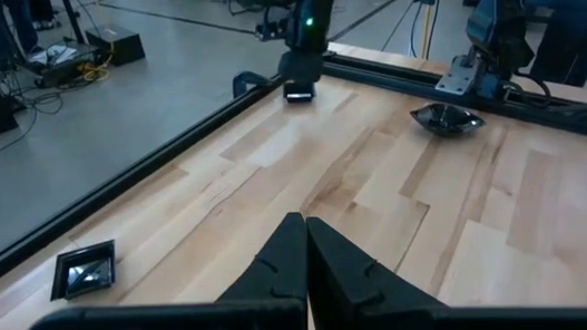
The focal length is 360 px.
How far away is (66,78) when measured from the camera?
9.428 ft

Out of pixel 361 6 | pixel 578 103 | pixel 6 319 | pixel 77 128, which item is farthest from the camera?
pixel 361 6

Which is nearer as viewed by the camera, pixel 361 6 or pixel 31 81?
pixel 31 81

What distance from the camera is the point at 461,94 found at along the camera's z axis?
64.0 cm

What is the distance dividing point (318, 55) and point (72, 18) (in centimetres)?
335.7

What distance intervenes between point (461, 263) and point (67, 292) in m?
0.411

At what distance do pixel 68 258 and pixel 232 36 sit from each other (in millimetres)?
3573

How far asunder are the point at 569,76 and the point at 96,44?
3.422 meters

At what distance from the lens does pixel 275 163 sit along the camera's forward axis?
1.757 feet

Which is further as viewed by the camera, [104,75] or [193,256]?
[104,75]

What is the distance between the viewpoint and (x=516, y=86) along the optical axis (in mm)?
625

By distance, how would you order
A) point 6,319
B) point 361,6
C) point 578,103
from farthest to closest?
point 361,6 → point 578,103 → point 6,319

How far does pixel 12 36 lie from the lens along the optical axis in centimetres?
294.0

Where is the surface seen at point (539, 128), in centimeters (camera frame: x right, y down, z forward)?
(39.1, -5.8, 58.9)

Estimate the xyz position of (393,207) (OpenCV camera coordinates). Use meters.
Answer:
(0.125, 0.054, 0.459)

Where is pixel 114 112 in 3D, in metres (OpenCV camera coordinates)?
(-1.263, -0.372, 2.470)

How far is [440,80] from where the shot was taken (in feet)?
2.200

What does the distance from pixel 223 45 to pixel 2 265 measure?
3.338 metres

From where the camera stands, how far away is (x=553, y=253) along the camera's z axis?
0.398m

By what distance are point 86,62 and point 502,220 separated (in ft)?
11.091

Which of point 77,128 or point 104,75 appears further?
point 104,75

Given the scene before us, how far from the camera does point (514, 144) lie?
22.00 inches

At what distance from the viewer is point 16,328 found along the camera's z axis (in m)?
0.333
